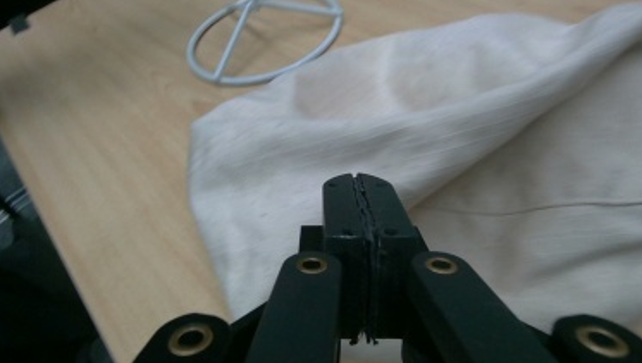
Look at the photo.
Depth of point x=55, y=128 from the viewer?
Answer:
It's roughly 30.2 cm from the lens.
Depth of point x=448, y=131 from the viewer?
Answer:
It's roughly 15.1 cm from the lens.
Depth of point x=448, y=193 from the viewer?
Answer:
It's roughly 17.2 cm from the lens.
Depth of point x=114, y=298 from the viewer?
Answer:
It's roughly 19.6 cm from the lens.
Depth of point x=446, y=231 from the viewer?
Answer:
It's roughly 17.1 cm from the lens.
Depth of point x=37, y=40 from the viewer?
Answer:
It's roughly 41.2 cm from the lens.
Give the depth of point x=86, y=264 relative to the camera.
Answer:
It's 21.2 cm away.
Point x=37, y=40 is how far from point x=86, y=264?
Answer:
I get 33.8 cm.
